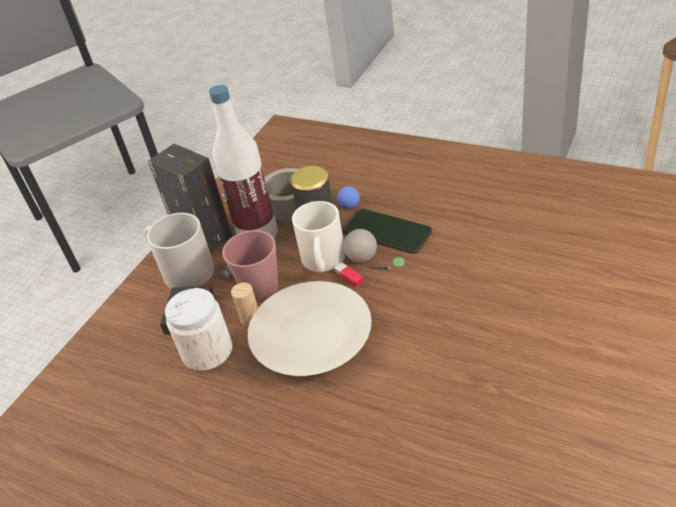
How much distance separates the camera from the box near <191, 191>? 1.24 meters
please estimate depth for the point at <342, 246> 1.26 meters
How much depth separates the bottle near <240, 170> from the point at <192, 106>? 1.93 meters
